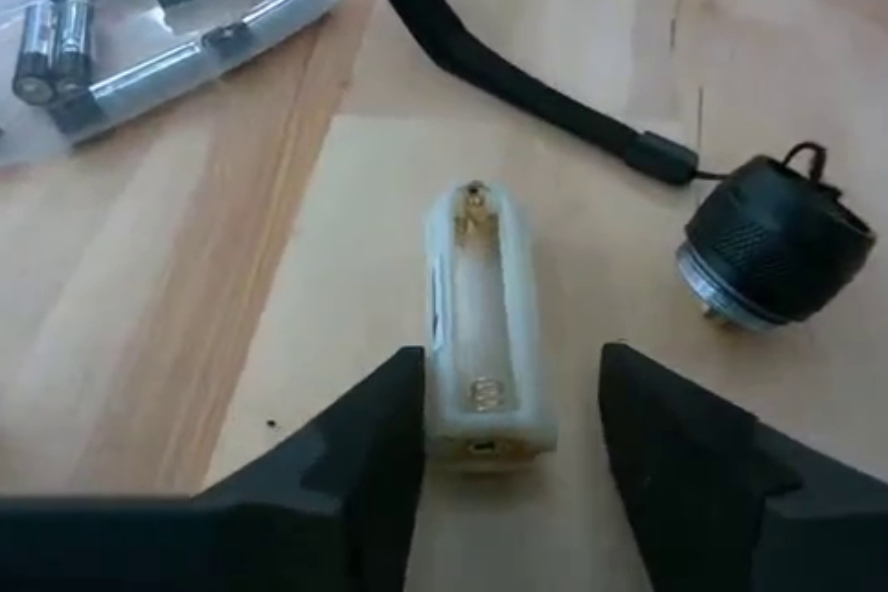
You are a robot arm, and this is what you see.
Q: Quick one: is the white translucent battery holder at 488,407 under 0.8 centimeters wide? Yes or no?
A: no
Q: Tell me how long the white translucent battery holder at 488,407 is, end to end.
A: about 5.4 centimeters
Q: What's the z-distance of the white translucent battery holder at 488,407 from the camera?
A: about 9.5 centimeters
